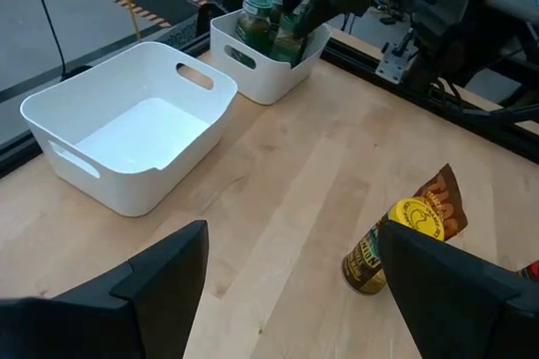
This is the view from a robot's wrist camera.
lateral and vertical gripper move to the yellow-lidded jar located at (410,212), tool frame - Right by 0.119 meters, then down by 0.065 meters.
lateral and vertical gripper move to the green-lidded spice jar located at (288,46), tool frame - Right by 0.031 meters, then up by 0.084 meters.
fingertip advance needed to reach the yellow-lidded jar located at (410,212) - 0.158 meters.
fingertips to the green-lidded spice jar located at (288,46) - 0.448 meters.
